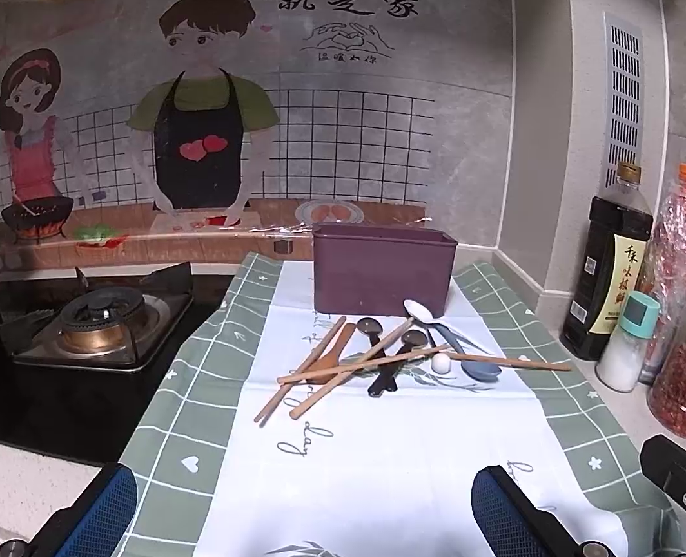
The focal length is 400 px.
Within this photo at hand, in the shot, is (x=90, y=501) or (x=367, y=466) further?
(x=367, y=466)

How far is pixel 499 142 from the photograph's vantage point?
647 millimetres

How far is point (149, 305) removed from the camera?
1.637ft

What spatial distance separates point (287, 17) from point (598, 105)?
0.494 metres

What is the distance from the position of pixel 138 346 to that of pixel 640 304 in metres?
0.582

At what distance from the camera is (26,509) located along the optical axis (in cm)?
18.7

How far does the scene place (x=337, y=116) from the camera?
0.630m

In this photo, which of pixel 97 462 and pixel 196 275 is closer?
pixel 97 462

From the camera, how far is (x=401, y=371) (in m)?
0.412

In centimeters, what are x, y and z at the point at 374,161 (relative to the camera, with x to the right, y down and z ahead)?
(5.6, -20.1, 66.0)

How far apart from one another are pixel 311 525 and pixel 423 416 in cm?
15.4

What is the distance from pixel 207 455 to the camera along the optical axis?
0.271 meters

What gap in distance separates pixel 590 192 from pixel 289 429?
50.5cm

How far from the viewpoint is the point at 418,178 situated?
26.42 inches

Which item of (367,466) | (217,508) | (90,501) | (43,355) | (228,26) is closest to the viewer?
(90,501)

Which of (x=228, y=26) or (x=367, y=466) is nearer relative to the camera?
(x=367, y=466)

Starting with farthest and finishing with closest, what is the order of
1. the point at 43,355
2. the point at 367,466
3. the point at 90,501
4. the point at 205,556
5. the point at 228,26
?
the point at 228,26
the point at 43,355
the point at 367,466
the point at 205,556
the point at 90,501

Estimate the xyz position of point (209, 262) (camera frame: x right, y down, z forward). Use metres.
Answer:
(-0.241, -0.034, 0.696)

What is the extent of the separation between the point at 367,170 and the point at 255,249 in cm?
23.9

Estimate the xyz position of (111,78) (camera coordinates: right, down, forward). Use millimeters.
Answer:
(-403, -392, 576)

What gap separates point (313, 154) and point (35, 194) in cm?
57.9

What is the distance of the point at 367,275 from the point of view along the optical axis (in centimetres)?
51.1

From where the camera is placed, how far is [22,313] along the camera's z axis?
48.8 centimetres
